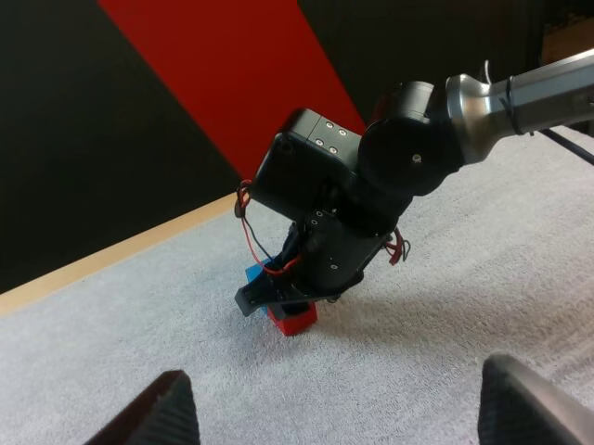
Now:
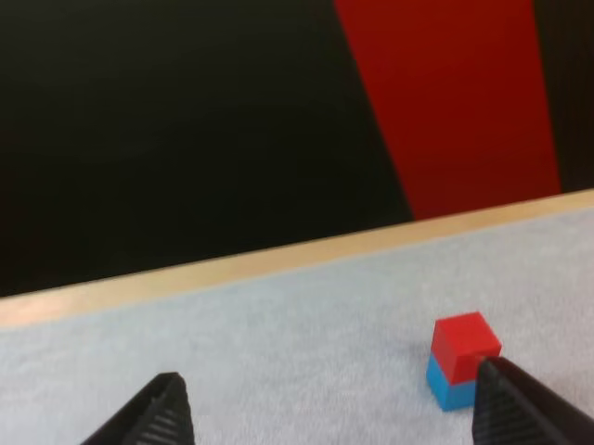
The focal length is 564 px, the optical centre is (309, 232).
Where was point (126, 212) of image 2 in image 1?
out of view
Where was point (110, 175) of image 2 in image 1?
out of view
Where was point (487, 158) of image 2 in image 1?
hidden
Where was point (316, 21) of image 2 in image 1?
[112, 47]
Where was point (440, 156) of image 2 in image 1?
[265, 142]
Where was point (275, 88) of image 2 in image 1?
[92, 114]
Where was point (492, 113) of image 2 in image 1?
[296, 95]
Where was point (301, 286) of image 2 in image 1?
[142, 264]
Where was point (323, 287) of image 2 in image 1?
[162, 259]
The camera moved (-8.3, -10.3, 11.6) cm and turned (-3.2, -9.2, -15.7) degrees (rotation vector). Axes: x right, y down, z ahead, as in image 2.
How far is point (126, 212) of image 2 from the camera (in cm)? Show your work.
Same point in image 1: out of view, so can't triangulate
Depth ~ 96.6 cm
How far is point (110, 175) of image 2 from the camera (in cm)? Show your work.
Same point in image 1: out of view, so can't triangulate
Depth ~ 91.6 cm
